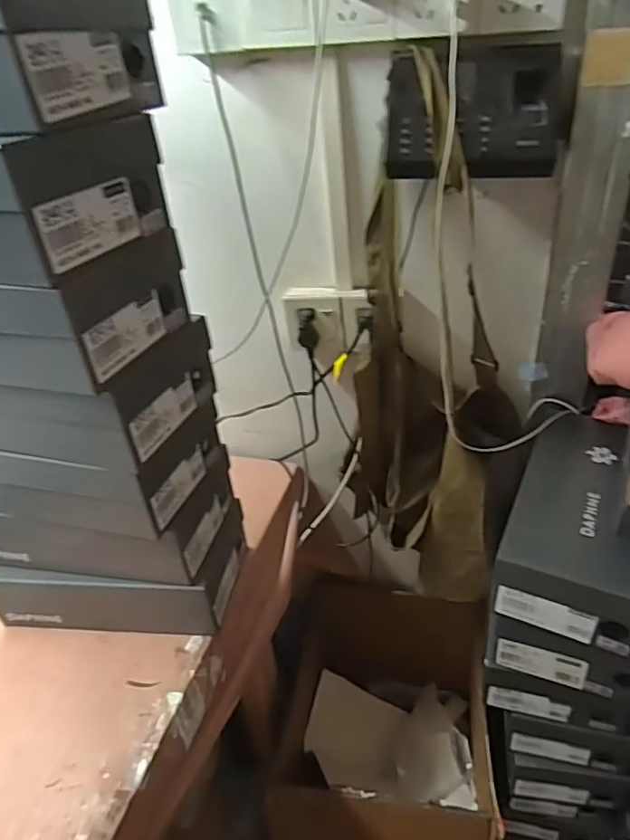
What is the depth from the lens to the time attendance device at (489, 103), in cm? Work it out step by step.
Opposite edges: (387, 111), (564, 111)
True size across the line of sight ~ 19.4 cm
Size in the image = 564 - 387 = 177 px
Focal length ~ 570 px
Distance = focal length * true size / size in the image = 570 * 19.4 / 177 = 62.5 cm
